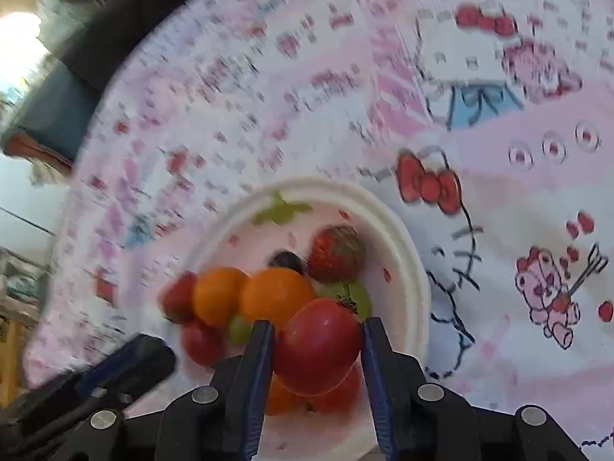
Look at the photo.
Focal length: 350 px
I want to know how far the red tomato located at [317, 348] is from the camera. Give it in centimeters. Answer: Around 11.2 cm
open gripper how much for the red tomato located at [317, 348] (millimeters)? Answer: Around 28 mm
